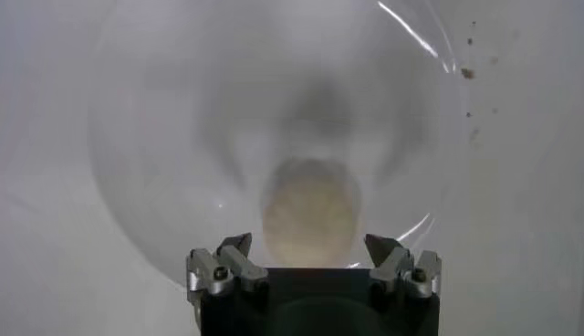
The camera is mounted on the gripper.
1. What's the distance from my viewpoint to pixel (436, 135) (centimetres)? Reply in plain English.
From the viewpoint of this photo, pixel (436, 135) is 28.2 cm away.
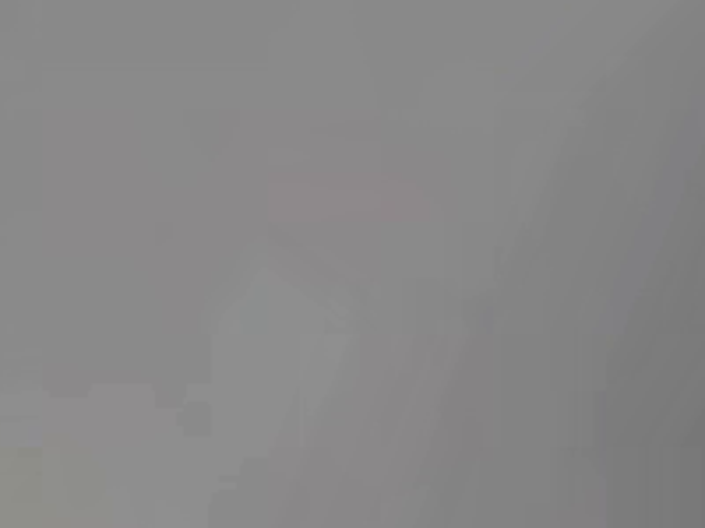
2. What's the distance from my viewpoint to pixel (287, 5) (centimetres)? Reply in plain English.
From the viewpoint of this photo, pixel (287, 5) is 66.9 cm away.
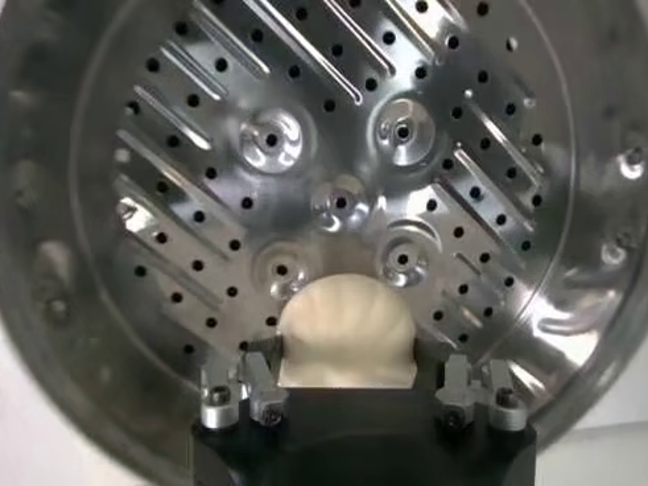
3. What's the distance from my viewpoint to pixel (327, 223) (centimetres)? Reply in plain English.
From the viewpoint of this photo, pixel (327, 223) is 24.8 cm away.
